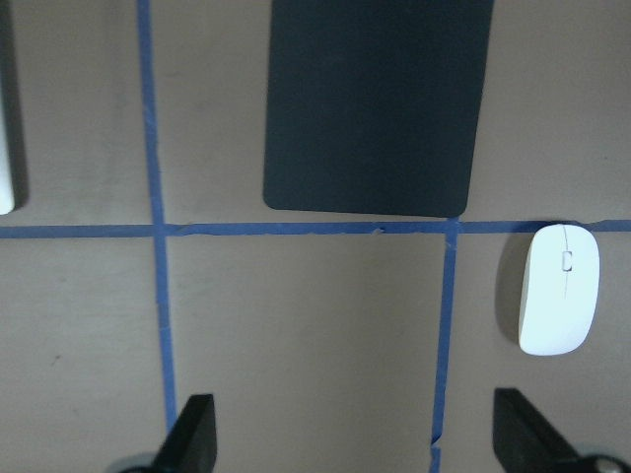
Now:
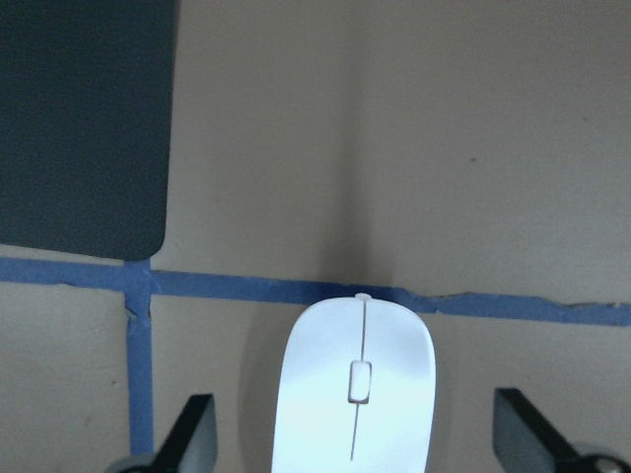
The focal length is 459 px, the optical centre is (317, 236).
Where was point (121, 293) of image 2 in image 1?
[444, 234]
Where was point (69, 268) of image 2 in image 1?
[421, 223]
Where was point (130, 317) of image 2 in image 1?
[447, 246]
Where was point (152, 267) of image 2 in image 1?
[459, 220]
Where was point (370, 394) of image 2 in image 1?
[572, 266]
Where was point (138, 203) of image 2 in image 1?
[456, 190]
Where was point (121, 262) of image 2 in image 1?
[446, 219]
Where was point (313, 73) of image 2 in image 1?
[536, 128]
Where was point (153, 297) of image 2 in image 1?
[458, 235]
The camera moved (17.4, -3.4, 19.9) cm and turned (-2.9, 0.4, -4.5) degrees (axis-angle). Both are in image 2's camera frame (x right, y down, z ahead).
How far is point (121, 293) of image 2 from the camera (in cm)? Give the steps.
Same point in image 1: (444, 234)
Lens distortion: small
Corrected for the turn = (444, 234) rotated by (2.9, -0.4, 4.5) degrees = (441, 221)
Parallax in x = 441 - 121 = 320 px
Pixels from centre = 441 - 317 = 124 px
Depth = (focal length × move right - pixels from centre × move ahead) / parallax = (459 × 17.4 - 124 × 19.9) / 320 = (7986.6 - 2467.6) / 320 = 5519 / 320 = 17.2 cm
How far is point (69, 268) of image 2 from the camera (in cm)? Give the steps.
Same point in image 1: (421, 223)
Lens distortion: small
Corrected for the turn = (421, 223) rotated by (2.9, -0.4, 4.5) degrees = (419, 208)
Parallax in x = 419 - 69 = 350 px
Pixels from centre = 419 - 317 = 102 px
Depth = (focal length × move right - pixels from centre × move ahead) / parallax = (459 × 17.4 - 102 × 19.9) / 350 = (7986.6 - 2029.8) / 350 = 5956.8 / 350 = 17.0 cm
